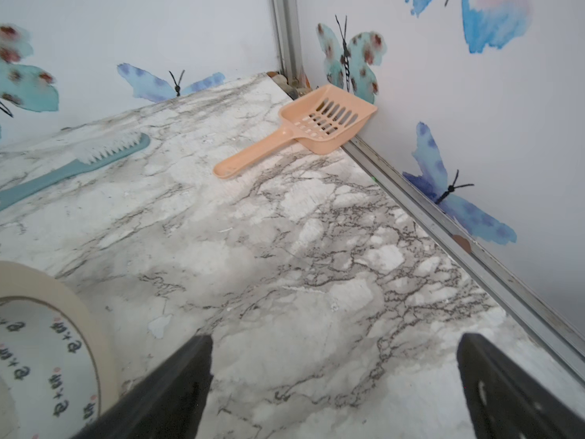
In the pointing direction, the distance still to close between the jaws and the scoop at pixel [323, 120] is 288 mm.
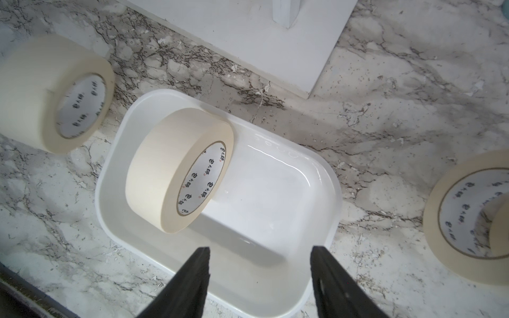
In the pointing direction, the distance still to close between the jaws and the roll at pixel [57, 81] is 129 mm.
